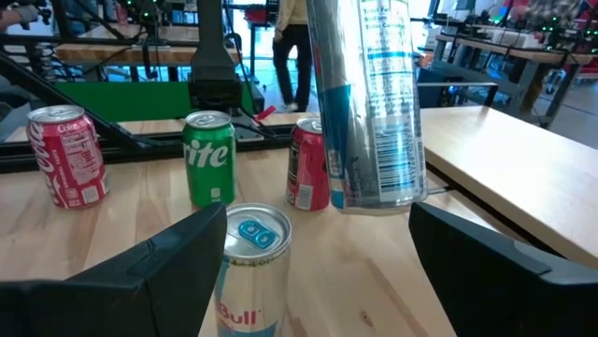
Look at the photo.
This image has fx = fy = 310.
To look directly at the green can located at column 208, row 131, should a person sharing the camera's viewpoint turn right or left? left
If the image's left-right axis were reversed, which side of the green can located at column 208, row 131 would the red can located at column 61, row 131 be on: left or right? right
To keep the red can located at column 61, row 131 in view, which half of the photo should you cover, the right or left? right
